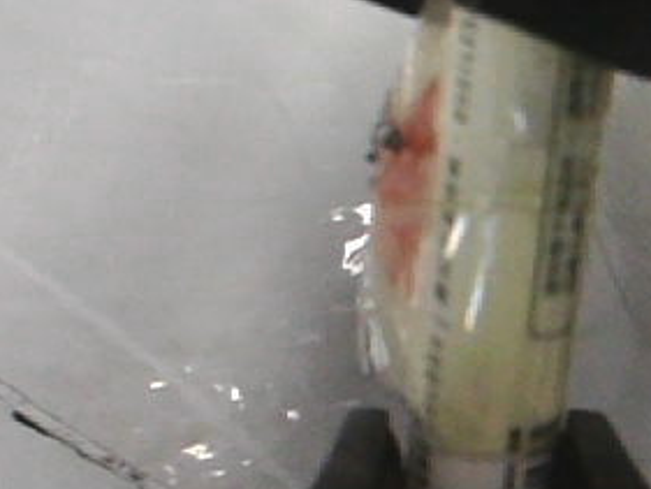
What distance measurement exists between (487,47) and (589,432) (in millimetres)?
37

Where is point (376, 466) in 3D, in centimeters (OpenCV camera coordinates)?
(0.4, 1.9, 10.0)

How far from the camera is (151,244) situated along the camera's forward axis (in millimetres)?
204

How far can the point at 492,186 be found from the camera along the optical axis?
0.343ft

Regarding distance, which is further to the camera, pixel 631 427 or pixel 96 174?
pixel 631 427

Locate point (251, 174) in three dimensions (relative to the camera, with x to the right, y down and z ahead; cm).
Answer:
(-1.4, -1.3, 21.7)

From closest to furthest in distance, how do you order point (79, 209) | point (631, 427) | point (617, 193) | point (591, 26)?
point (591, 26) < point (79, 209) < point (631, 427) < point (617, 193)

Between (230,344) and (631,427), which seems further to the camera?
(631,427)

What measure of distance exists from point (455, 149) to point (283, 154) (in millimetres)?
118

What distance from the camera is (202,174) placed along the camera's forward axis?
213 millimetres

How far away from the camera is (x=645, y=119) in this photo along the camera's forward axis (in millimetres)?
265

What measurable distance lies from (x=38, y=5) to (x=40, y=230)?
0.04 m

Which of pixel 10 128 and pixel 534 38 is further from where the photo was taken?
pixel 10 128

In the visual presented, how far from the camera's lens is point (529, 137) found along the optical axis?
10.3 centimetres

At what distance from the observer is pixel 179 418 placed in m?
0.19

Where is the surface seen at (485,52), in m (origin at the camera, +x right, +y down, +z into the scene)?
(0.014, -0.018, 0.103)

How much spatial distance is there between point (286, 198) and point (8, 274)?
51mm

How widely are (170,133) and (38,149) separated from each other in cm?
2.3

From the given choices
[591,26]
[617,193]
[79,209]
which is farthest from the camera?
[617,193]

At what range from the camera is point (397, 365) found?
0.387ft

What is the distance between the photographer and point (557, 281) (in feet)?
0.35

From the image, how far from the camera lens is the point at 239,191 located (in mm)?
215

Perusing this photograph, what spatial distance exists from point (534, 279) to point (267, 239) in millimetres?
112
